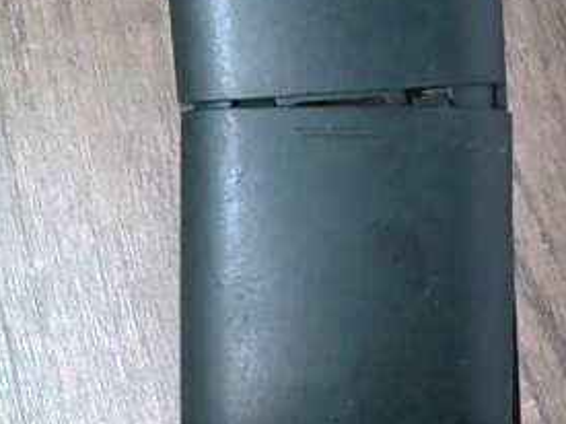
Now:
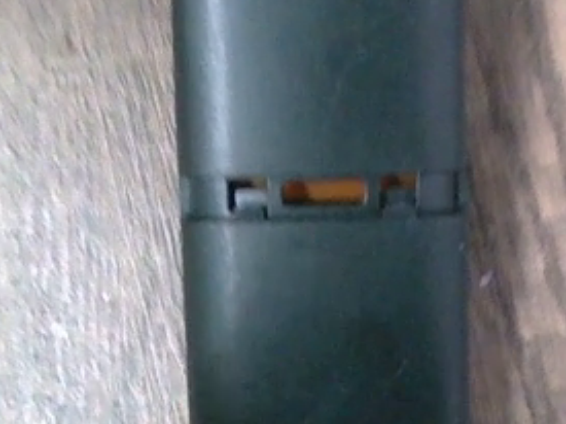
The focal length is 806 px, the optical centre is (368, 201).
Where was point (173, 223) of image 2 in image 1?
[256, 225]
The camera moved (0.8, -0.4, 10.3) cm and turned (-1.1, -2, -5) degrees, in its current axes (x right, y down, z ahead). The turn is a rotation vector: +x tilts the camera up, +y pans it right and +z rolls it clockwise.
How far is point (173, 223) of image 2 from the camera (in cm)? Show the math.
Match in image 1: (256, 225)
Lens distortion: small
Without the rotation = (256, 225) rotated by (1.1, 2, 5) degrees = (284, 201)
Disparity in x = 284 − 173 = 111 px
Pixels from centre = 284 − 368 = -84 px
Depth = (focal length × move right − pixels from centre × move ahead) ÷ disparity = (806 × 0.8 − (-84) × 10.3) ÷ 111 = (644.8 − (-865.2)) ÷ 111 = 1510 ÷ 111 = 13.6 cm
